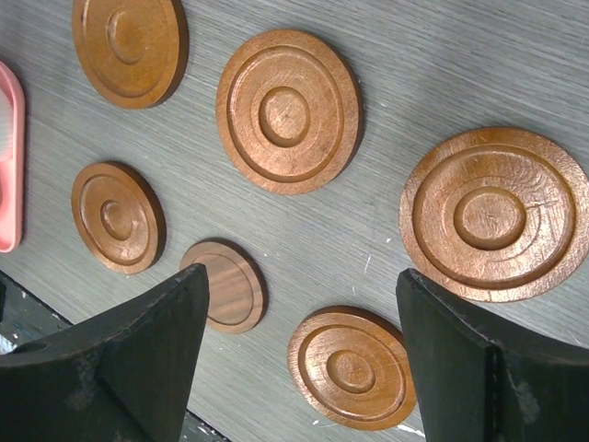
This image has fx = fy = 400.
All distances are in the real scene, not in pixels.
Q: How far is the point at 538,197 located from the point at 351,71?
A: 13.4 cm.
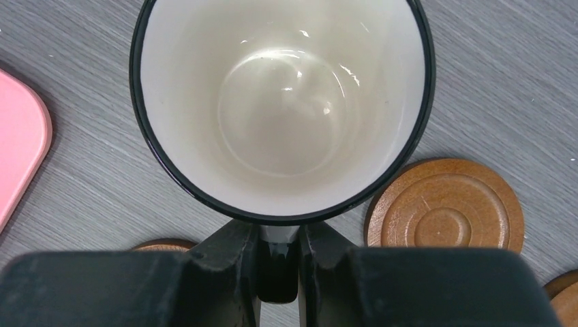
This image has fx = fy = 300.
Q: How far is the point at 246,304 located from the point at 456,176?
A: 17.7 cm.
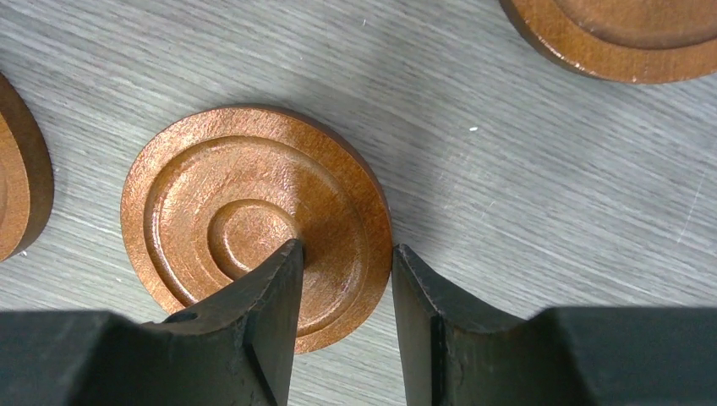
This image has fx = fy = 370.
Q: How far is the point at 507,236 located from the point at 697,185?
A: 7.0 cm.
